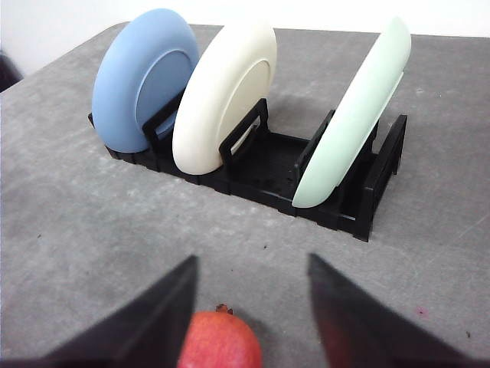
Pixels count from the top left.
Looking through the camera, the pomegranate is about 10 inches away.
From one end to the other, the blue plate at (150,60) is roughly 7 inches.
